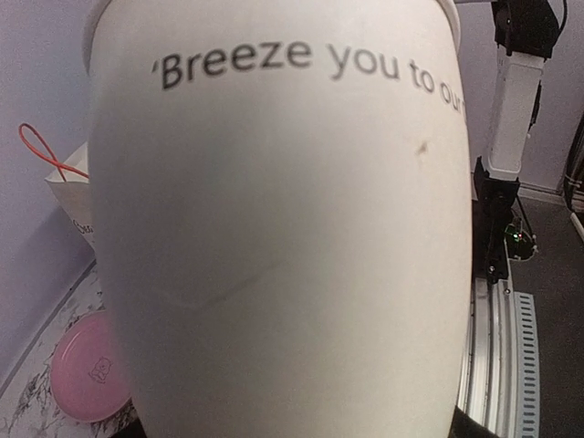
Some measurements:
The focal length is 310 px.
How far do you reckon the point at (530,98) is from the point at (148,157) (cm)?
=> About 44.9 cm
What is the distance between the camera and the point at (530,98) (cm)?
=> About 30.4 cm
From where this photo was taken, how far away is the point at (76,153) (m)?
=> About 0.347 m
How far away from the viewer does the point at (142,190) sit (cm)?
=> About 4.9 cm
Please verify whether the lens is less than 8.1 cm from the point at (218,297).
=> Yep
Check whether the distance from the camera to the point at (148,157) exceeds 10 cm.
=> Nope
